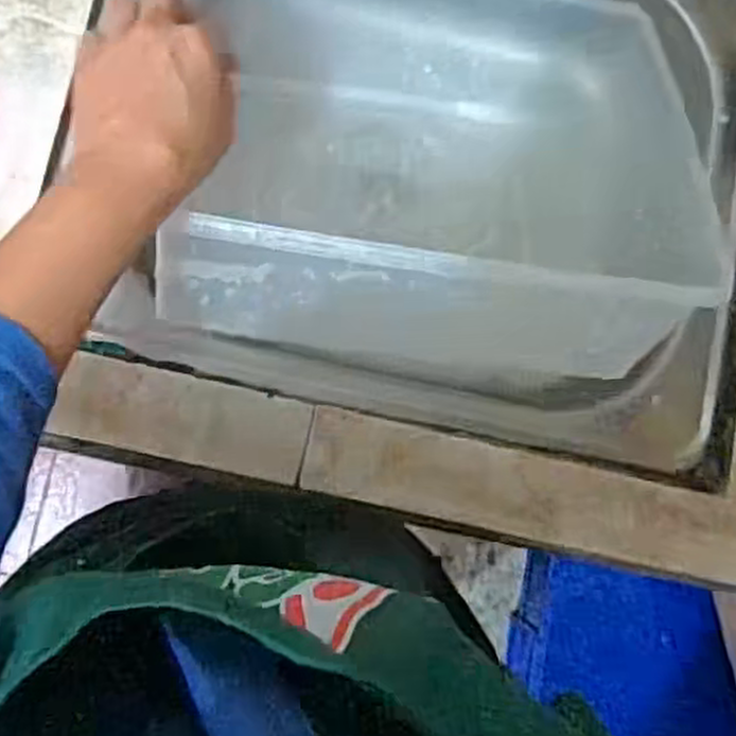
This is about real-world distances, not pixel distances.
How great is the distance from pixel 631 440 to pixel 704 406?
2.26 inches

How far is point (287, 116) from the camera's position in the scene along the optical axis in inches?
26.44

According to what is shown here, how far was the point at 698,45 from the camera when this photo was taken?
614 millimetres

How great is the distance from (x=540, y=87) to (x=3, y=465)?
21.10 inches

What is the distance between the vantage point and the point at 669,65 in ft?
2.046

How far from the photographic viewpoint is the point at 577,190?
666mm

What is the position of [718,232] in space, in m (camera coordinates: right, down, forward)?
(0.254, -0.102, 0.619)

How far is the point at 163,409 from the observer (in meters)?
0.547

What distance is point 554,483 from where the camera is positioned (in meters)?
0.584

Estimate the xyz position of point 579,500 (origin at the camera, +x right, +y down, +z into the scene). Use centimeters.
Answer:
(14.1, 8.6, 58.5)

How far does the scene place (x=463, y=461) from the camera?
0.576m

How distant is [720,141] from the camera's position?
0.619m

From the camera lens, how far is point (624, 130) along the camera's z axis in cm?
65.6

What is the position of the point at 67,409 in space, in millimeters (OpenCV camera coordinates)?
(-254, 33, 679)
